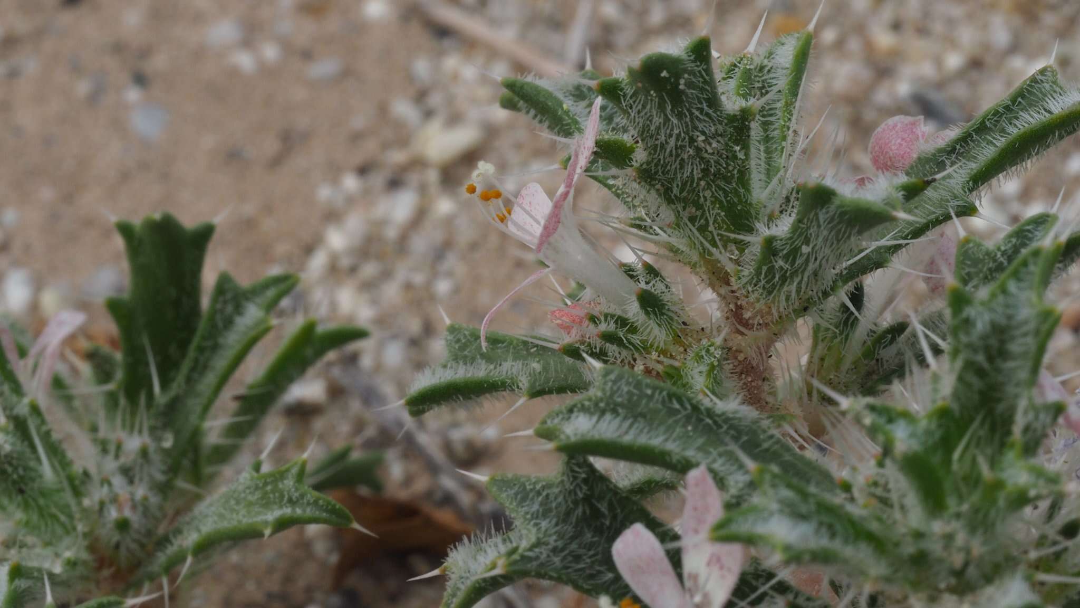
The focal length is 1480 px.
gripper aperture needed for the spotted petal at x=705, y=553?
0.5cm
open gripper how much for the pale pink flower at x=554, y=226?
1.4cm
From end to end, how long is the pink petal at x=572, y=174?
1.5cm
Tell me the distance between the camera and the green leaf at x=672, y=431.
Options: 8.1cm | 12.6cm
12.6cm
